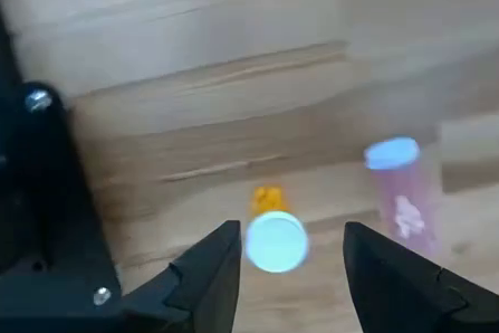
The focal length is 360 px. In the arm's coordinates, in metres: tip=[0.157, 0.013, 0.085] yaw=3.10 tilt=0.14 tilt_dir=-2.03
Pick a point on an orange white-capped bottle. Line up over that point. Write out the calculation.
Orange white-capped bottle: pixel (272, 231)
Going straight down, the gripper lands at: (274, 171)
Gap right in the picture: about -0.005 m
Gap up in the picture: about -0.014 m
Picture right, in the arm's axes = (cos(yaw), sin(yaw)) = (cos(3.10), sin(3.10)) = (-0.999, 0.042)
Picture up, in the arm's axes = (-sin(yaw), cos(yaw)) = (-0.042, -0.999)
Move = gap right * picture right + gap up * picture up = -0.005 * (-0.999, 0.042) + (-0.014) * (-0.042, -0.999) = (0.006, 0.014) m
Target = tip + move = (0.157, 0.013) + (0.006, 0.014) = (0.163, 0.027) m
Length of the move = sqrt(0.006^2 + 0.014^2) = 0.015 m
Lined up before moving (within 0.02 m)? 0.015 < 0.02, so yes
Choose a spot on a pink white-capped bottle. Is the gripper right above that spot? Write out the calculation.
Pink white-capped bottle: pixel (401, 190)
Going straight down, the gripper lands at: (274, 171)
Gap right in the picture: about 0.076 m
Gap up in the picture: about -0.013 m
Picture right, in the arm's axes = (cos(yaw), sin(yaw)) = (cos(3.10), sin(3.10)) = (-0.999, 0.042)
Picture up, in the arm's axes = (-sin(yaw), cos(yaw)) = (-0.042, -0.999)
Move = gap right * picture right + gap up * picture up = 0.076 * (-0.999, 0.042) + (-0.013) * (-0.042, -0.999) = (-0.075, 0.016) m
Target = tip + move = (0.157, 0.013) + (-0.075, 0.016) = (0.082, 0.029) m
Length of the move = sqrt((-0.075)^2 + 0.016^2) = 0.077 m
Lined up (within 0.02 m)? 0.077 >= 0.02, so no
